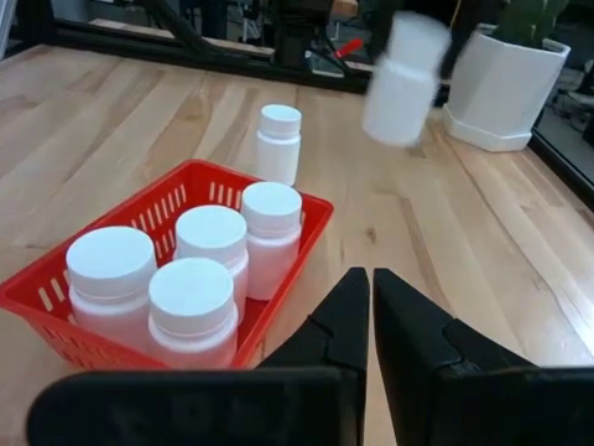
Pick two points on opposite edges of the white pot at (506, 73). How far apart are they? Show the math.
True span: about 13.4 cm
Edge pixels: (475, 145), (517, 46)
Span in pixels = sqrt((517 - 475)^2 + (145 - 46)^2) = 108 px
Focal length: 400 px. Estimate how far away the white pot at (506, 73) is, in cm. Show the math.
Depth = focal length * true span / span in pixels = 400 * 13.4 / 108 = 49.6 cm
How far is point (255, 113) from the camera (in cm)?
52.1
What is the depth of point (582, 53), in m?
3.767
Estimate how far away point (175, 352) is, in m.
0.171
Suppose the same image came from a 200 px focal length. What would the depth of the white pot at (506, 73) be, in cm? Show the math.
Depth = focal length * true span / span in pixels = 200 * 13.4 / 108 = 24.8 cm
